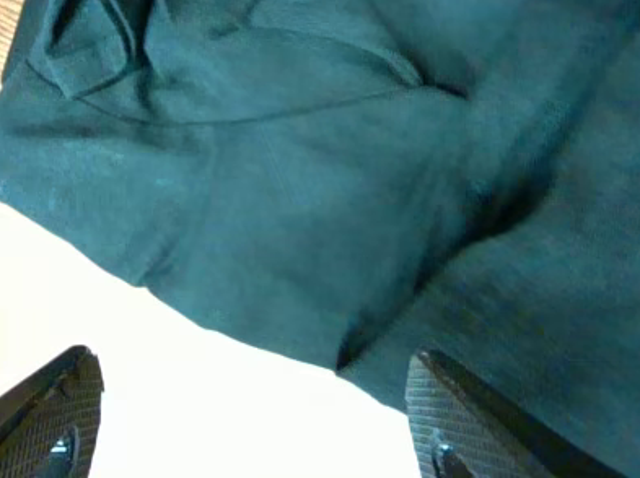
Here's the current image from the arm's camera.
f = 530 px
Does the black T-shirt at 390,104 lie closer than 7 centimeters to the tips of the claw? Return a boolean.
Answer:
false
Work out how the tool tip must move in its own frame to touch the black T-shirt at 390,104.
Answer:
right: 4.1 centimeters; up: 2.6 centimeters; forward: 8.3 centimeters
